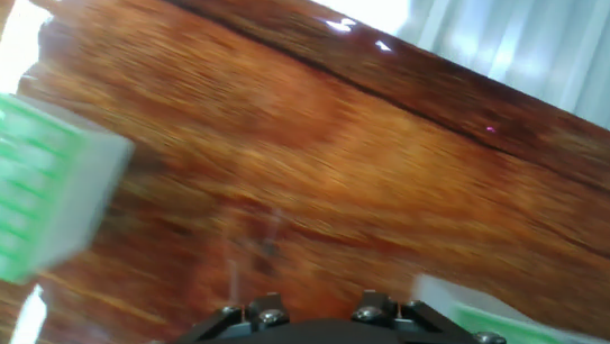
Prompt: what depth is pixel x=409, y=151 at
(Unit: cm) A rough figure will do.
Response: 52

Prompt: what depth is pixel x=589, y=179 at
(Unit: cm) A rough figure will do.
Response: 51

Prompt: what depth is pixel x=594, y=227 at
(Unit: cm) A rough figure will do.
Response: 50

